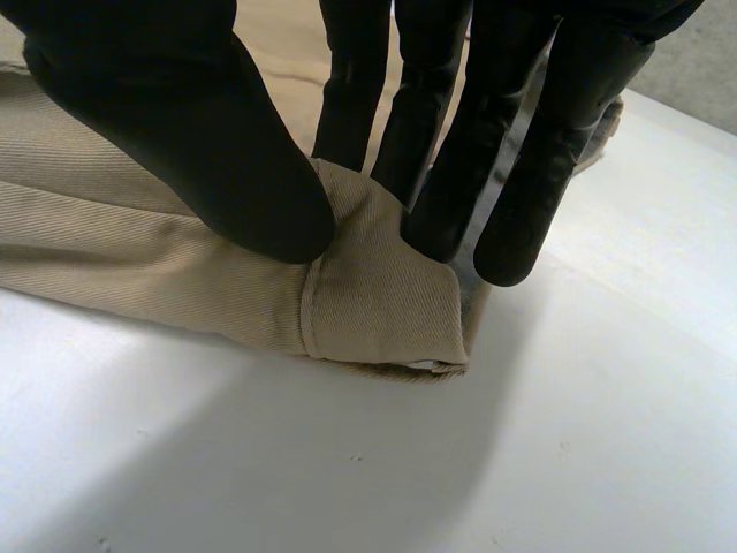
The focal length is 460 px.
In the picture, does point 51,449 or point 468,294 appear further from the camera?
point 468,294

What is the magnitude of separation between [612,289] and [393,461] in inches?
5.31

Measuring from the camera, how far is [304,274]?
0.389 ft

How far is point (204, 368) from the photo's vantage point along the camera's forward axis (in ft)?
0.39

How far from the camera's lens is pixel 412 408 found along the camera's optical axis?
124mm

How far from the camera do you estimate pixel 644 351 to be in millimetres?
168

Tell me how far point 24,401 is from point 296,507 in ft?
0.22

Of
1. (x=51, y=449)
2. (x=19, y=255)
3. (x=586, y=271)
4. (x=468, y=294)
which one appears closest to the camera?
(x=51, y=449)

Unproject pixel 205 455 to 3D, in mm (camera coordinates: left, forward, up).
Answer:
(36, 102, -41)

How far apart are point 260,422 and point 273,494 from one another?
0.057 ft

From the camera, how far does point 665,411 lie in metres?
0.15

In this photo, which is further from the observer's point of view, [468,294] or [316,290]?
[468,294]

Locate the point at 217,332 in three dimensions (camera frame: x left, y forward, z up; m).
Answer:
(0.040, 0.122, -0.016)

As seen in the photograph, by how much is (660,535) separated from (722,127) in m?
0.65

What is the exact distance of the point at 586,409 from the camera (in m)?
0.14

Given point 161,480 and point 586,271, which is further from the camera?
point 586,271

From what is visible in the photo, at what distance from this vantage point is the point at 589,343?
16.3 centimetres

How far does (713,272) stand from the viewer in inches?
9.18

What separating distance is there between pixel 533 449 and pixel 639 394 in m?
0.05

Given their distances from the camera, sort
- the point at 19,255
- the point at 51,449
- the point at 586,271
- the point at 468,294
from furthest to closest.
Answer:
the point at 586,271, the point at 468,294, the point at 19,255, the point at 51,449

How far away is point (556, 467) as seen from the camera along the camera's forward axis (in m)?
0.12

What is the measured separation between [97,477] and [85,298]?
0.05 m

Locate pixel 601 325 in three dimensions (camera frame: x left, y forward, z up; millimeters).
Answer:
(-91, 173, -20)
